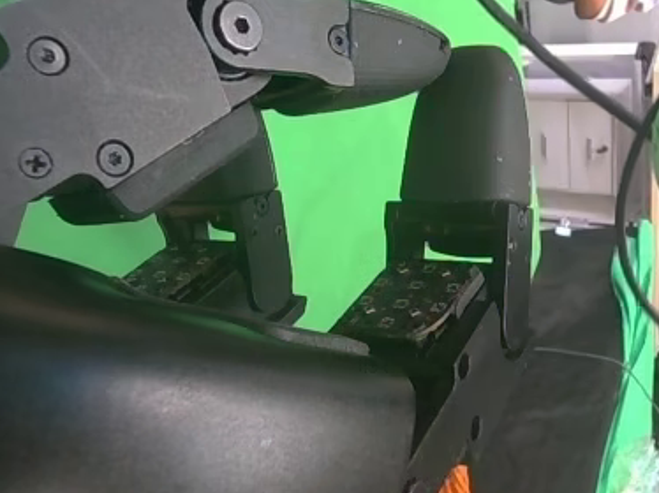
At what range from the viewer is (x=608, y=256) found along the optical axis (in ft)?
4.268

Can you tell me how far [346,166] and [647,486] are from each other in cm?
87.1

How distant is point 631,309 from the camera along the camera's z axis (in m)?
1.197

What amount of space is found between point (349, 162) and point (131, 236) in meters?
0.188

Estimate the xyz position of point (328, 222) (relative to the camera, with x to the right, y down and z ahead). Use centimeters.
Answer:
(0.1, -1.5, 43.8)

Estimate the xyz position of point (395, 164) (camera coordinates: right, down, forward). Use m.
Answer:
(0.050, -0.062, 0.513)

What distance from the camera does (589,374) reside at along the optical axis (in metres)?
1.122

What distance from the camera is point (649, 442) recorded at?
106.0 centimetres

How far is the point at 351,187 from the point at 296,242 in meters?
0.071

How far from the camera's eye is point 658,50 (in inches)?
79.17

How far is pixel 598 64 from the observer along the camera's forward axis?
85.45 inches

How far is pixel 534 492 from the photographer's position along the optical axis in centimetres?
99.1

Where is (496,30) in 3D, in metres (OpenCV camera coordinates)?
(0.177, -0.231, 0.706)

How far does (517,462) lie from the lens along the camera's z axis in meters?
1.034

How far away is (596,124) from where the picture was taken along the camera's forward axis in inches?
90.05
